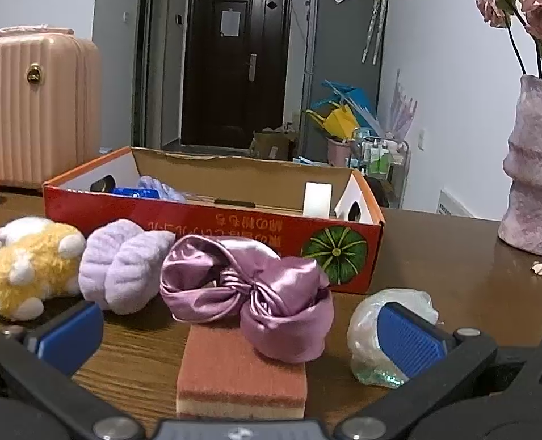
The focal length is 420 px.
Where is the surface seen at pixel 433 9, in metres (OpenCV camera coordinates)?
(0.771, -0.963, 1.689)

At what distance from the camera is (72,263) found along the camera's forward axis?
0.312m

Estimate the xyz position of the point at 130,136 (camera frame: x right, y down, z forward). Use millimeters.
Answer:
(-1248, -738, 3573)

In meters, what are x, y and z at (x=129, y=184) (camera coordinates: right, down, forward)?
(-0.200, -0.050, 0.576)

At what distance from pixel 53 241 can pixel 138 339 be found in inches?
4.15

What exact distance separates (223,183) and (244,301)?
353 millimetres

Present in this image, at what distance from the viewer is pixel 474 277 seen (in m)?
0.448

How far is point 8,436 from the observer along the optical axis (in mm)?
46

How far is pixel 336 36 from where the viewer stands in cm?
287.7

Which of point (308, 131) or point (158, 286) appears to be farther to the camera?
point (308, 131)

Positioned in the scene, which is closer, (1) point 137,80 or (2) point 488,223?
(2) point 488,223

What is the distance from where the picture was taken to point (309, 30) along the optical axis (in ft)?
9.459

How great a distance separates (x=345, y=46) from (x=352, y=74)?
8.60 inches

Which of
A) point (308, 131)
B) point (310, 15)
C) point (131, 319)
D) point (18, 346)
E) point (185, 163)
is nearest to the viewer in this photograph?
point (18, 346)

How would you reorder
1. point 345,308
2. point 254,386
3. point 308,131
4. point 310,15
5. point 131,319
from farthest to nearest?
point 308,131, point 310,15, point 345,308, point 131,319, point 254,386

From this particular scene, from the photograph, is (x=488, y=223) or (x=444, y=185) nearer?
(x=488, y=223)

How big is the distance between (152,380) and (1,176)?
1.590 feet

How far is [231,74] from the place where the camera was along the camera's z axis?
4.723 metres

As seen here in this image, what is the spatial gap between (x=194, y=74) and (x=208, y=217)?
4.762m

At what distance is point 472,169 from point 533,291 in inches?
38.14

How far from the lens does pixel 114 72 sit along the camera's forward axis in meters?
3.005

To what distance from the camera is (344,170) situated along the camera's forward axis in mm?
582

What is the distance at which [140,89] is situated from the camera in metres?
3.721
